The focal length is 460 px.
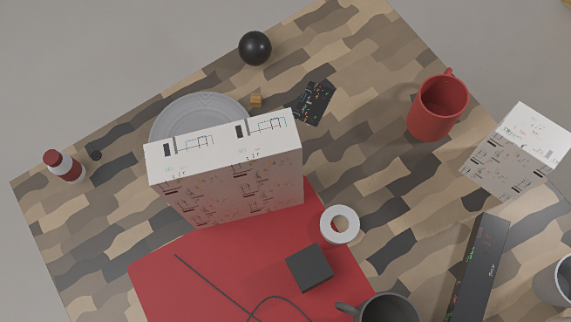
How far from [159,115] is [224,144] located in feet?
1.147

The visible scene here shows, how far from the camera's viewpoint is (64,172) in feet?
2.670

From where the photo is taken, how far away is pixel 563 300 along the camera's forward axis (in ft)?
2.208

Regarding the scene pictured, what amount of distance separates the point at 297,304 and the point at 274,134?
1.087 ft

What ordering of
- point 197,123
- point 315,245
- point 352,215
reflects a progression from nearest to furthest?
point 315,245 < point 352,215 < point 197,123

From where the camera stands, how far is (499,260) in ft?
2.450

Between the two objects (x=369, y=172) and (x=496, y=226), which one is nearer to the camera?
(x=496, y=226)

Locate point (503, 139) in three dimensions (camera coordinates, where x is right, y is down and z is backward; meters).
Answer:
(0.311, -0.031, -0.681)

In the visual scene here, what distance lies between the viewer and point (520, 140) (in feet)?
2.210

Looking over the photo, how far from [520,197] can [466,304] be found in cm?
22.1

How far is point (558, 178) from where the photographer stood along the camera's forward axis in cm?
164.3

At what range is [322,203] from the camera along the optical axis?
831 millimetres

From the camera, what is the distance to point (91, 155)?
88.2cm

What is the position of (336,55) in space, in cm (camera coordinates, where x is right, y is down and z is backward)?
(10.1, -21.0, -93.7)

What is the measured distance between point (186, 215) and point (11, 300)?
1.251 m

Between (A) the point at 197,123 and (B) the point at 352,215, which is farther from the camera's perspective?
(A) the point at 197,123

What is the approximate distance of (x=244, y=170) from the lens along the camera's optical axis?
608mm
